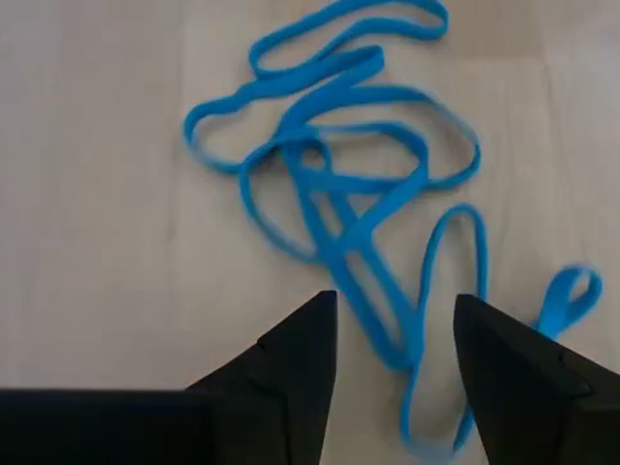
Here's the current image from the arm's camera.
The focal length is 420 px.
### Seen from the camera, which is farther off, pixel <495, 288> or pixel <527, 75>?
pixel <527, 75>

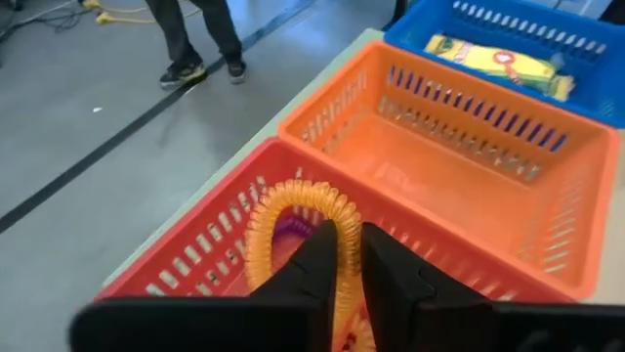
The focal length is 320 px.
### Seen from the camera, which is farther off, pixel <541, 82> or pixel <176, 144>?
pixel <176, 144>

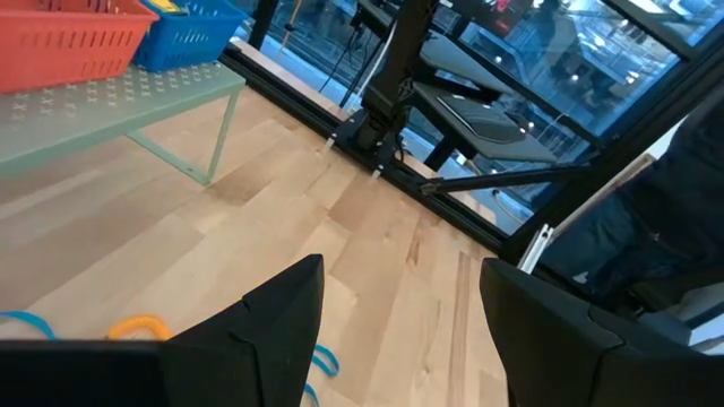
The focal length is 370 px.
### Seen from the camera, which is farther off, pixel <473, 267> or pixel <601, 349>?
pixel <473, 267>

